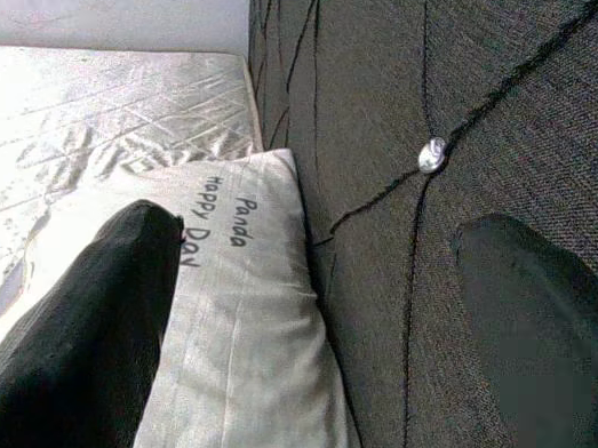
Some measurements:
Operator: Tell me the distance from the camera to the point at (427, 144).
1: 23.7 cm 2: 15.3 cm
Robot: 1: 23.7 cm
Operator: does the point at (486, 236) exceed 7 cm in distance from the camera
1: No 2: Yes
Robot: 2: Yes
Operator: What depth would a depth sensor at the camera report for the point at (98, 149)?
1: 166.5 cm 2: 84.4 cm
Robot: 2: 84.4 cm
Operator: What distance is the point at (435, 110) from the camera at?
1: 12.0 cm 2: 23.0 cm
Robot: 2: 23.0 cm
